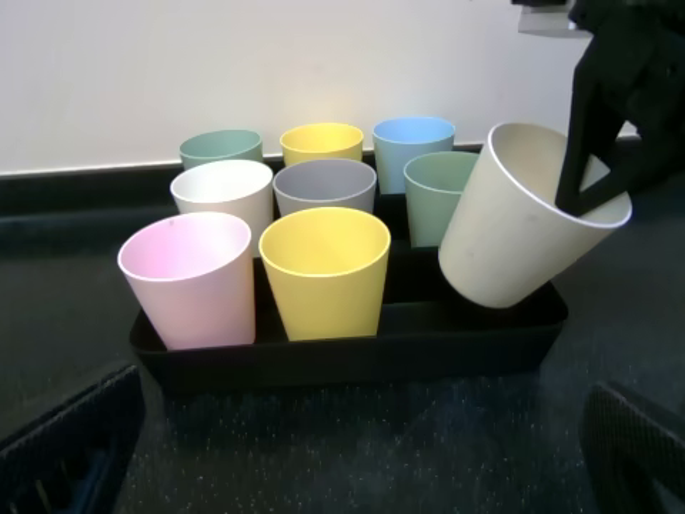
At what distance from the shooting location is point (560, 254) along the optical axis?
0.734 feet

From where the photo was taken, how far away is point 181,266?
0.285m

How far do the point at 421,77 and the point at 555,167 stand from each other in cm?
23.7

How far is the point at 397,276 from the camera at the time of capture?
331 millimetres

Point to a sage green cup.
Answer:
(220, 146)

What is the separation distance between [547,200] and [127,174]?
42.1cm

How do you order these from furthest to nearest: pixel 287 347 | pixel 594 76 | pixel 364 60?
pixel 364 60
pixel 287 347
pixel 594 76

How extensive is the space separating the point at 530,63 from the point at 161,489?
462 millimetres

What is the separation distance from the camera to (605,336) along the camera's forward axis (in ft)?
1.021

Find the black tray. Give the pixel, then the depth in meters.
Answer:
[363, 361], 0.268 meters

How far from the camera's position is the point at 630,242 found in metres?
0.405

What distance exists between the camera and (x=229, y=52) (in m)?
0.442

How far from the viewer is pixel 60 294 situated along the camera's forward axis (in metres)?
0.385

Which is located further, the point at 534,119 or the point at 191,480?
the point at 534,119

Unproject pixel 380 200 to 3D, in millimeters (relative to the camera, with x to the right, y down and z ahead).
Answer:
(32, -48, 393)

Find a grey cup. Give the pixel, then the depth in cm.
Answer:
[324, 186], 35.9 cm

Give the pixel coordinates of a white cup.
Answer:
(220,193)

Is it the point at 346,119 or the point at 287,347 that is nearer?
the point at 287,347

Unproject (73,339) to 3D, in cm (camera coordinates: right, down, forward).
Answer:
(-19.8, 6.0, 33.6)

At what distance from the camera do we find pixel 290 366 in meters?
0.269

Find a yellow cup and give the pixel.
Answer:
(324, 271)

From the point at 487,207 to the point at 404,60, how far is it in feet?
0.886

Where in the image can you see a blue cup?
(413, 136)
